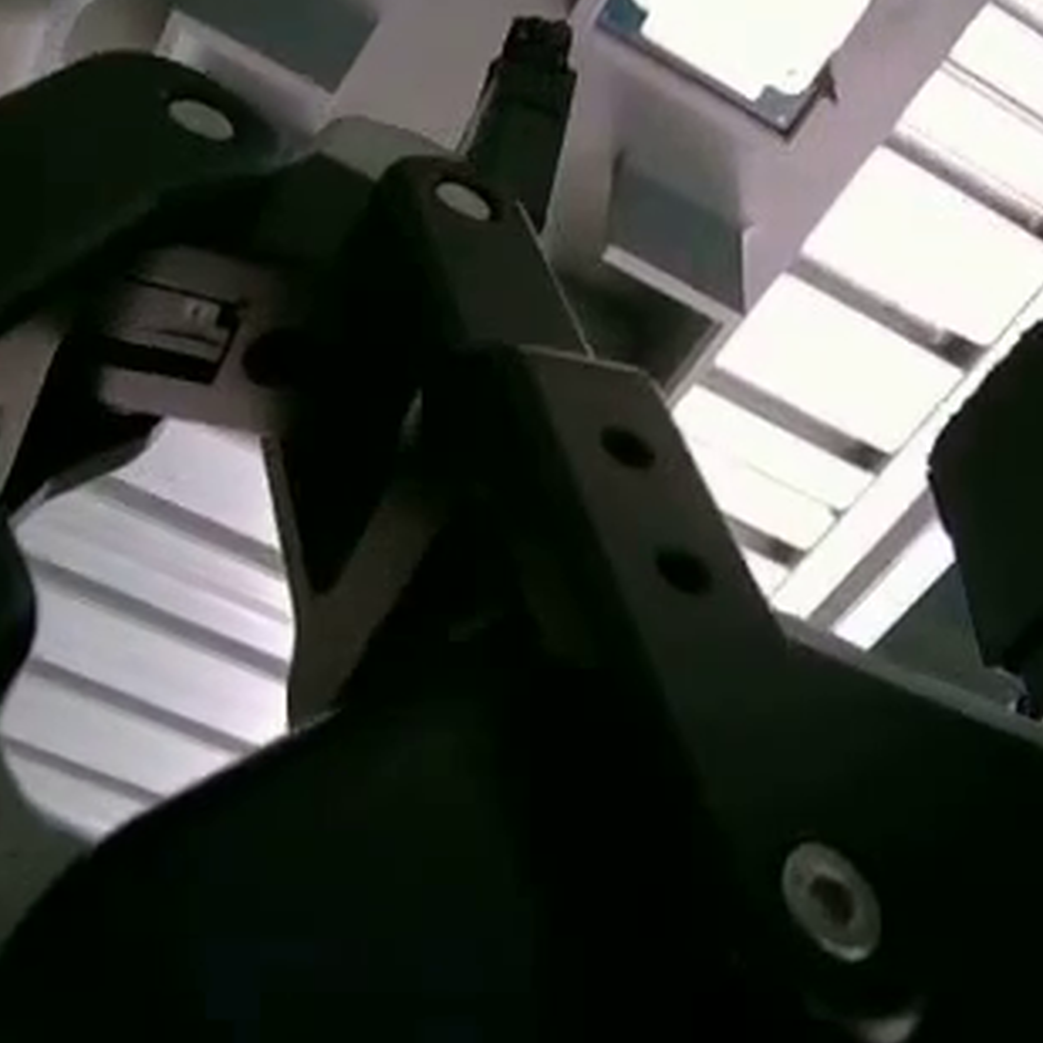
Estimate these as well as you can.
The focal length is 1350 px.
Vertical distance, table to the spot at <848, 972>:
9.7 inches
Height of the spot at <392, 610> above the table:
8.3 inches
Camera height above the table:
11.0 inches
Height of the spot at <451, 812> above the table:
9.3 inches
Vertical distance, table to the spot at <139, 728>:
0.0 inches
